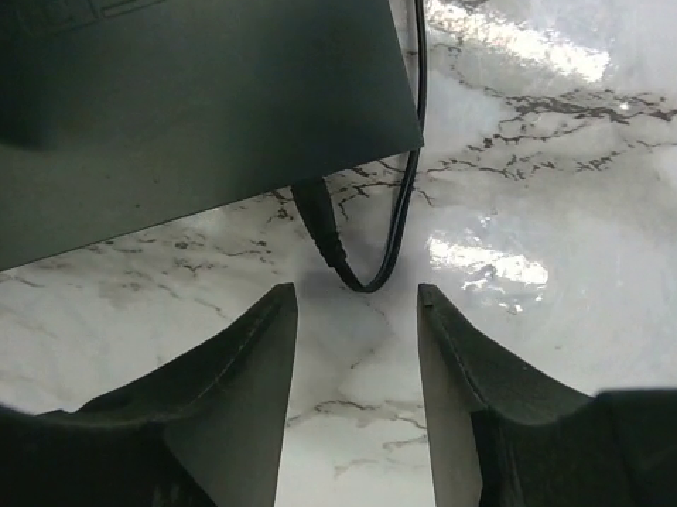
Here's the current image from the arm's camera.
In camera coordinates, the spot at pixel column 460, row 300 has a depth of 164 mm.
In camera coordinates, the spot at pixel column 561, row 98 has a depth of 141 mm.
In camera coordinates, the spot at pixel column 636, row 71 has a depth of 139 mm.
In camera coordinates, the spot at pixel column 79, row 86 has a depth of 114 mm.
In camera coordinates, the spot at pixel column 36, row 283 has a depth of 160 mm.
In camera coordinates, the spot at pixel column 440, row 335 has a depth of 105 mm.
